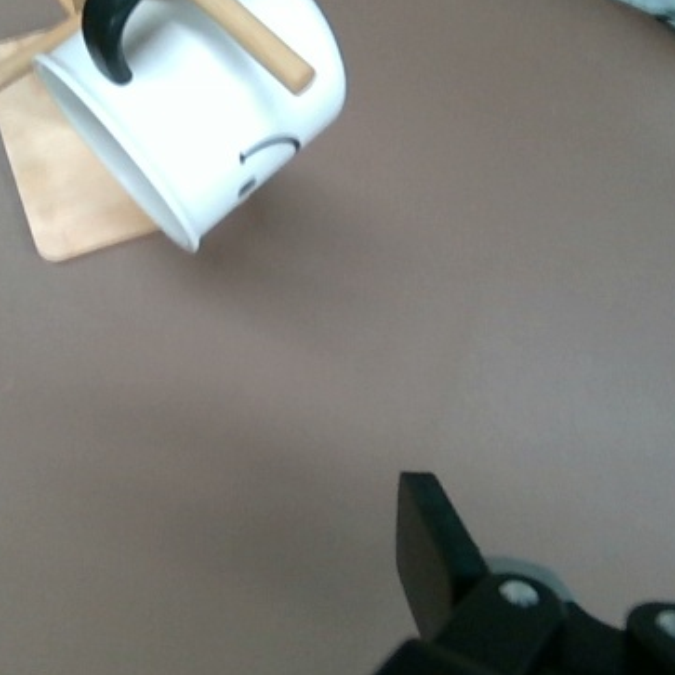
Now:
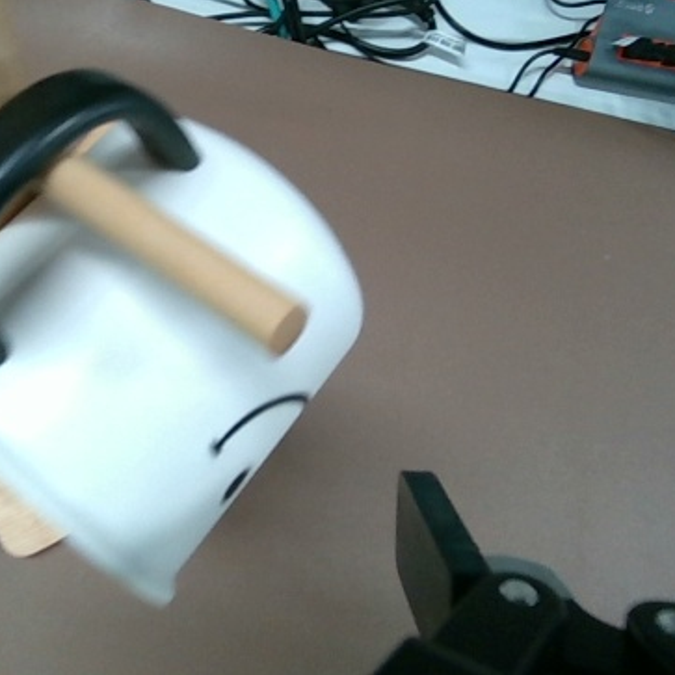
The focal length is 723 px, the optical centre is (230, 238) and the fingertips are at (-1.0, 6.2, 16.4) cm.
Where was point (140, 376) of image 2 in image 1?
[207, 102]
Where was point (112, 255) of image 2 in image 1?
[198, 28]
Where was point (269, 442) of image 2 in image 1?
[270, 168]
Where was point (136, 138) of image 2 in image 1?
out of view
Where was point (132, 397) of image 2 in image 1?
[201, 114]
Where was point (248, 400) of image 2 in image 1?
[266, 130]
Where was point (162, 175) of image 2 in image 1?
out of view
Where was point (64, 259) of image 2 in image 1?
[167, 26]
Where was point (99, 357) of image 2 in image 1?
[185, 88]
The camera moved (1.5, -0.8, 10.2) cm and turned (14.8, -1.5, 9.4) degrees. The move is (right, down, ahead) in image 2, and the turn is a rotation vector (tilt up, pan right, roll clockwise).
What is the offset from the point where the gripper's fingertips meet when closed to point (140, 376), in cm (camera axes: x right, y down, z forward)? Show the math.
In image 1: (207, 102)
Lens distortion: small
With the camera's turn undone = (207, 102) rotated by (-14.8, 1.5, -9.4) degrees = (220, 294)
Parallax in y = 294 - 376 = -82 px
Pixels from centre = 294 - 238 = 56 px
Depth = (focal length × move down - pixels from centre × move ahead) / parallax = (723 × (-0.8) - 56 × 10.2) / (-82) = (-578.4 - 571.2) / (-82) = -1149.6 / (-82) = 14.0 cm
Right of the camera = (x - centre x) × depth / focal length = (140 - 230) × 14.0 / 723 = -1.7 cm
Down from the camera = (y - centre y) × depth / focal length = (376 - 238) × 14.0 / 723 = 2.7 cm
From the fingertips = (right, down, depth) - fingertips = (-1.7, 2.7, 14.0) - (-1.0, 6.2, 16.4) = (-0.7, -3.5, -2.4) cm
If I closed now, would that point be between the fingertips? no
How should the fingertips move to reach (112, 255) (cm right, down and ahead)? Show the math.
In image 1: (198, 28)
Lens distortion: small
With the camera's turn undone = (198, 28) rotated by (-14.8, 1.5, -9.4) degrees = (200, 226)
Parallax in x = 200 - 112 = 88 px
Pixels from centre = 200 - 230 = -30 px
Depth = (focal length × move right - pixels from centre × move ahead) / parallax = (723 × 1.5 - (-30) × 10.2) / 88 = (1084.5 - (-306)) / 88 = 1390.5 / 88 = 15.8 cm
Right of the camera = (x - centre x) × depth / focal length = (112 - 230) × 15.8 / 723 = -2.6 cm
Down from the camera = (y - centre y) × depth / focal length = (255 - 238) × 15.8 / 723 = 0.4 cm
From the fingertips = (right, down, depth) - fingertips = (-2.6, 0.4, 15.8) - (-1.0, 6.2, 16.4) = (-1.6, -5.8, -0.6) cm
If I closed now, would that point be between the fingertips? no
